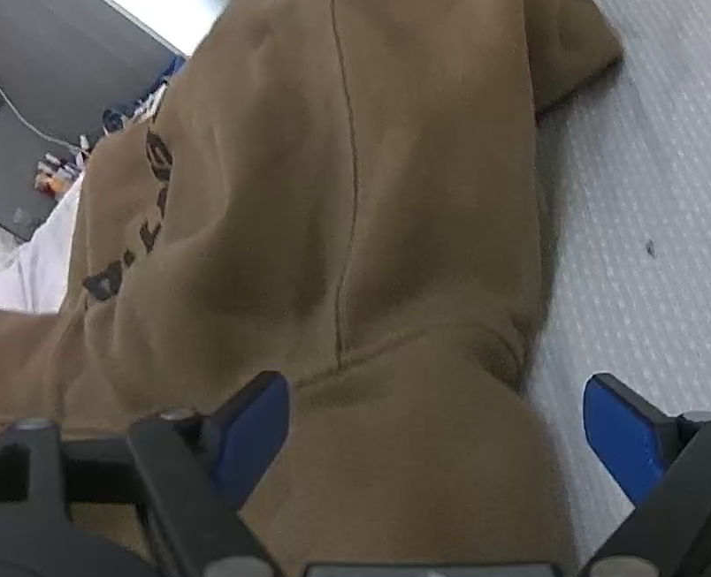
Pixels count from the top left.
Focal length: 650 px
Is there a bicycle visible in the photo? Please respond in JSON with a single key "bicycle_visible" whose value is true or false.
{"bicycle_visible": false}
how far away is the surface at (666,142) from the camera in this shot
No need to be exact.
25 cm.
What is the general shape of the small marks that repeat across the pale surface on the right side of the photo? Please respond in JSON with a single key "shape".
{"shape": "small dots"}
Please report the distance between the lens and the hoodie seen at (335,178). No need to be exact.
27 cm.
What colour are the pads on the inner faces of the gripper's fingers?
The pads are blue.
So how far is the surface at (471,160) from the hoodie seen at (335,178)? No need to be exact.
6 cm.
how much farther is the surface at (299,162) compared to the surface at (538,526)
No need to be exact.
7 cm.
